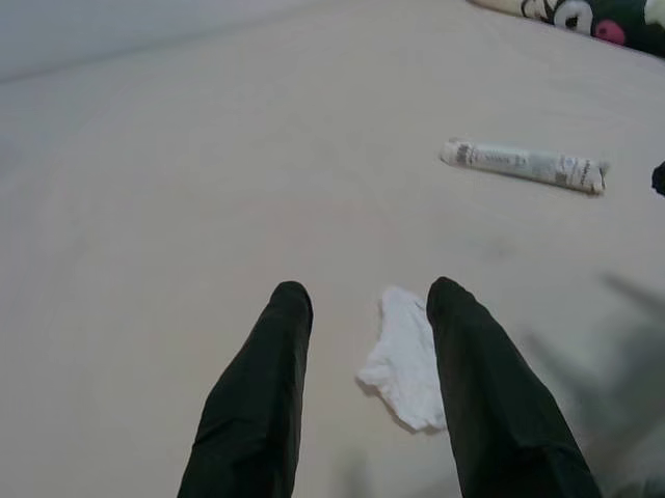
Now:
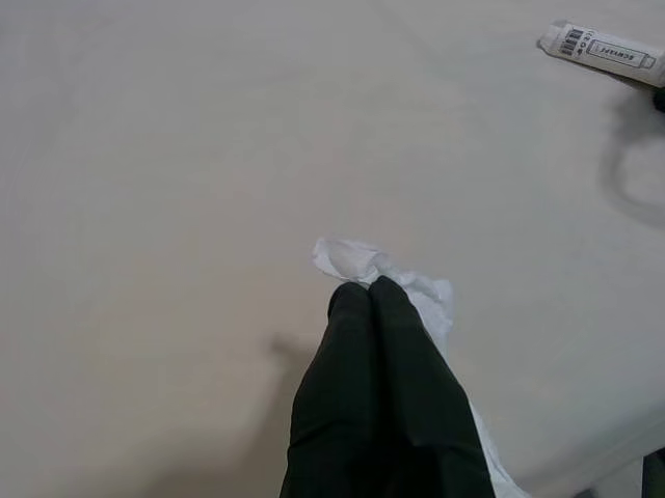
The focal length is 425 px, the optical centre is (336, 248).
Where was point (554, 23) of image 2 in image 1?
[449, 140]
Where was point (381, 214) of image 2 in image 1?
hidden
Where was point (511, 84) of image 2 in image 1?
[411, 194]
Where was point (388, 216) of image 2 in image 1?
hidden
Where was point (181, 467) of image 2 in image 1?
out of view
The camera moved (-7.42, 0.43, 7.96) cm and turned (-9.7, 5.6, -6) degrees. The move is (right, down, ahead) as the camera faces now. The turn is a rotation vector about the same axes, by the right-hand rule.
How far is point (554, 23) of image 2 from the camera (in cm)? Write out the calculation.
In image 1: (449, 140)
Lens distortion: small
Without the rotation = (449, 140) rotated by (9.7, -5.6, 6) degrees = (425, 74)
Shift in x = 425 - 554 = -129 px
Pixels from centre = 425 - 336 = 89 px
Depth = (focal length × move right - pixels from centre × move ahead) / shift = (425 × (-7.42) - 89 × 7.96) / (-129) = (-3153.5 - 708.44) / (-129) = -3861.94 / (-129) = 29.9 cm
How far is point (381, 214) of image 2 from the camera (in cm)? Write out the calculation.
In image 1: hidden, so can't triangulate
Depth by eye ≈ 20.7 cm
